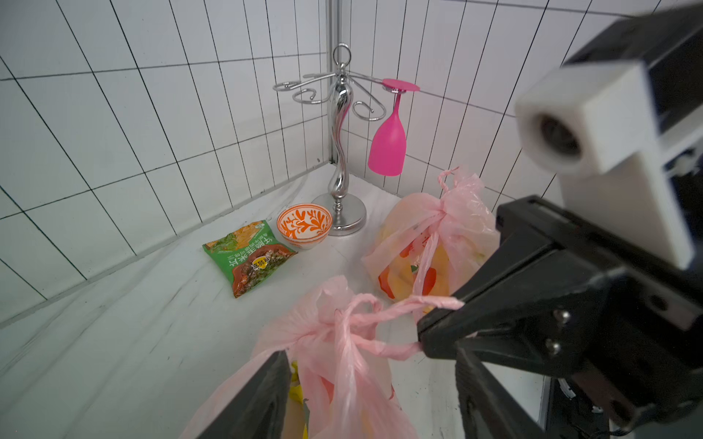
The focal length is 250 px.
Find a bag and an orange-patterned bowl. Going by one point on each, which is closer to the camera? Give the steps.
Bag: at (438, 238), depth: about 36.6 cm
Orange-patterned bowl: at (304, 223), depth: about 56.0 cm
Compare the depths: 36.6 < 56.0
Closer to the camera: bag
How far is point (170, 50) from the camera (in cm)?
43.1
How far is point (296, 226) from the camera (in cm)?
55.0
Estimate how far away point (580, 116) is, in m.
0.077
